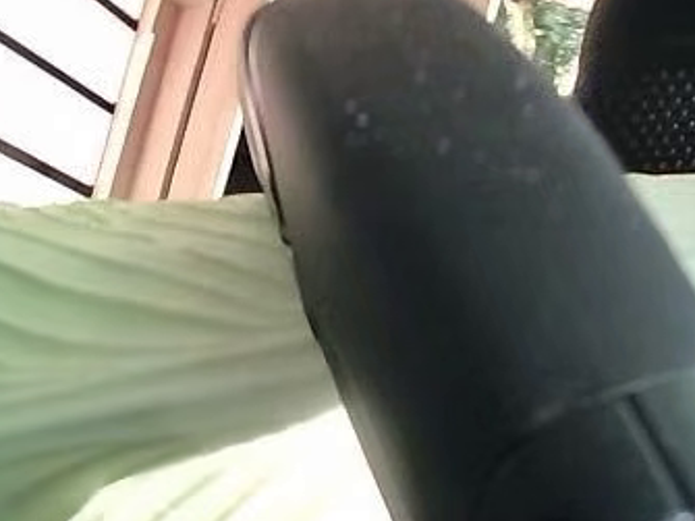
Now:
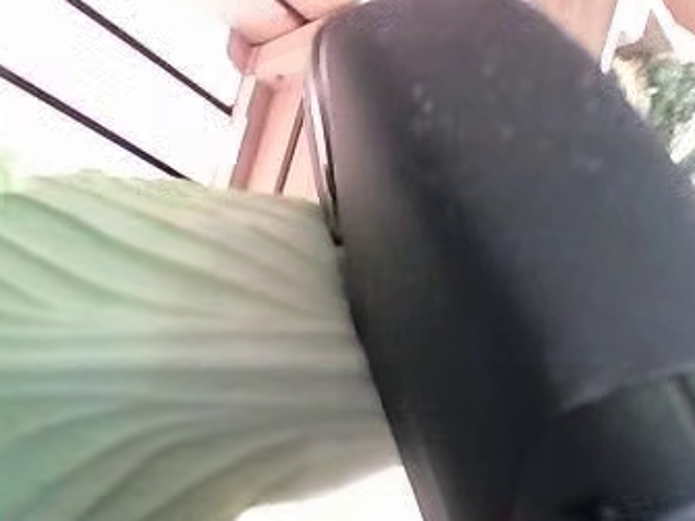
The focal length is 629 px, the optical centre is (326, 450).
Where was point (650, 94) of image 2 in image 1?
[535, 35]
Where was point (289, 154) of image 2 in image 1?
[197, 73]
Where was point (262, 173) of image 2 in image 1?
[170, 92]
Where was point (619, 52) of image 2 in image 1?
out of view
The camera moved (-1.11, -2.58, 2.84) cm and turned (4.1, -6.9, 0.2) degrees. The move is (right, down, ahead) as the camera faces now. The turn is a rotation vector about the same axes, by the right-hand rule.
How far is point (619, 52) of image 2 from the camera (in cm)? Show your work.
Same point in image 1: out of view, so can't triangulate
Estimated depth ~ 40.0 cm
